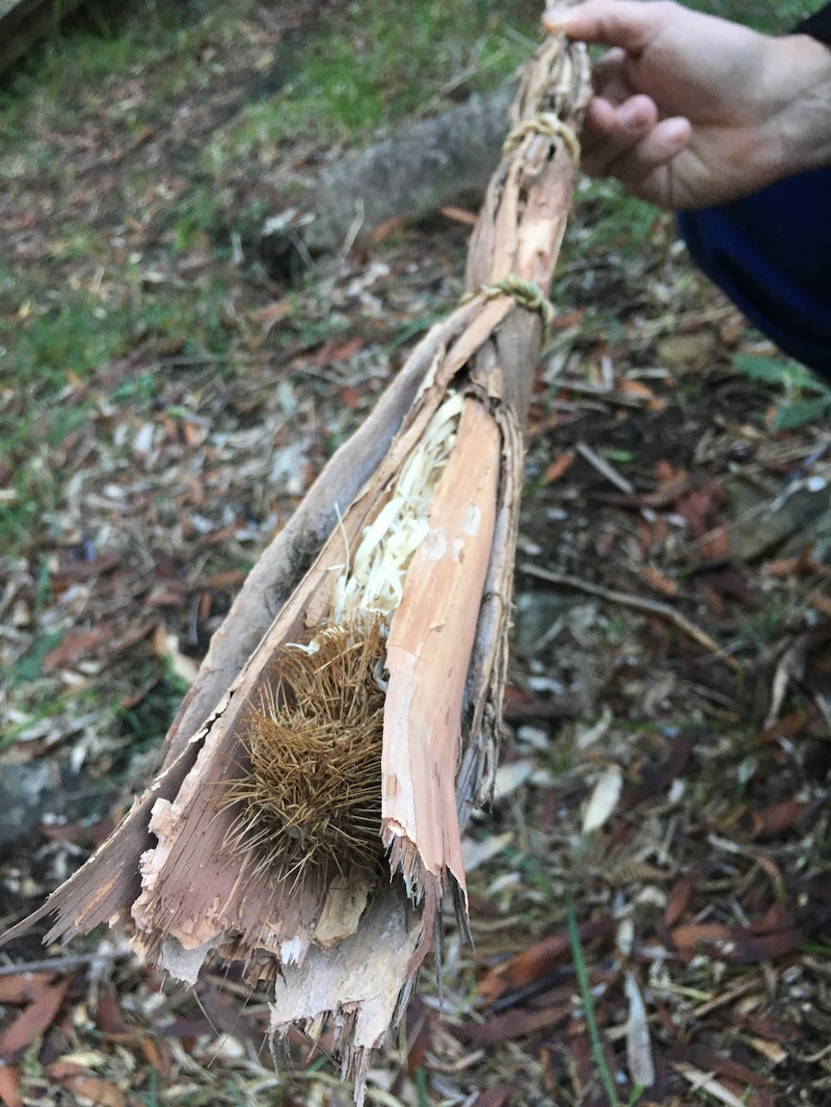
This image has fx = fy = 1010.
Nearer to camera: the paperbark strip at column 439, row 660, or the green cord tie at column 519, row 295? Reply in plain English. I'd say the paperbark strip.
If you measured the reddish fallen leaf at column 535, row 961 with a tape, what would you get along its longest side? (Unit: centimeters) Reply in plain English. 9.3 cm end to end.
How much does the brown grass fiber bundle at column 314, row 758 measure along its longest side? (Unit: centimeters) Reply in plain English. Best guess, 10.2 cm.
Judging by the image, how wide do you think the brown grass fiber bundle at column 314, row 758 is? (Unit: centimeters) Reply in plain English. Around 5.5 cm, I'd say.
Say the depth of the reddish fallen leaf at column 535, row 961. (Unit: centimeters) Reply in plain English. Estimated at 60.6 cm.
